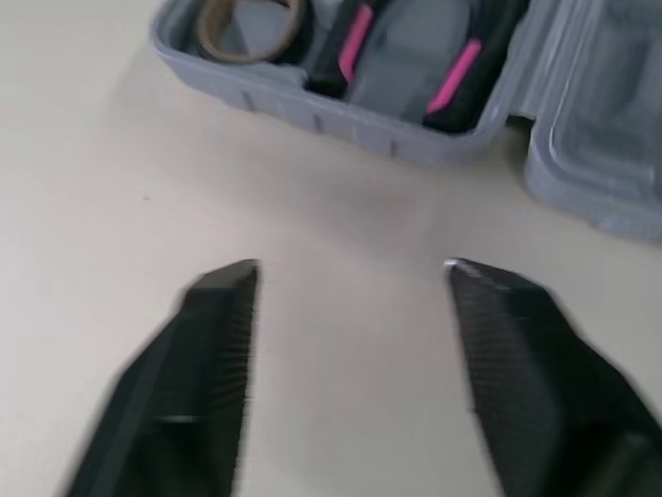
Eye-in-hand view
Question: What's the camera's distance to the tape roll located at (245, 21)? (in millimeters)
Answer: 167 millimeters

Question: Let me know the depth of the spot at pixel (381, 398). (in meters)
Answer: 0.126 meters

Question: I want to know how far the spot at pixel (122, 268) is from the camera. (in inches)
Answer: 5.8 inches

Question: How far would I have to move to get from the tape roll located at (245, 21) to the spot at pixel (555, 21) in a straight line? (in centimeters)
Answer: 10.3 centimeters

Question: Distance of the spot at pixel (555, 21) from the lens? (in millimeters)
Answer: 151 millimeters

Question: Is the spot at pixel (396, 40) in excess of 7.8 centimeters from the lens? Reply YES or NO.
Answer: YES

